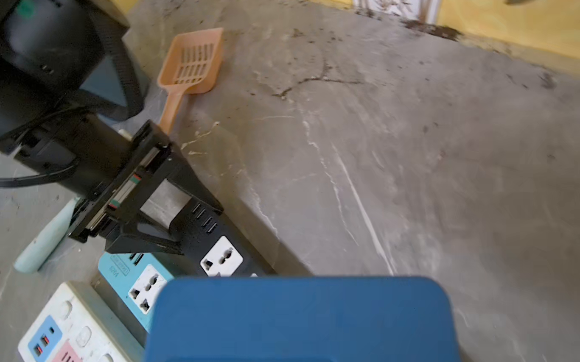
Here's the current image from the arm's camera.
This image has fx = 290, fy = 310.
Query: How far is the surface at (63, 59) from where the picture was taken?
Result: Approx. 17.9 cm.
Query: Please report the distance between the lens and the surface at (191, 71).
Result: Approx. 44.0 cm.
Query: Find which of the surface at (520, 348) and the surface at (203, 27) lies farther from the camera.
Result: The surface at (203, 27).
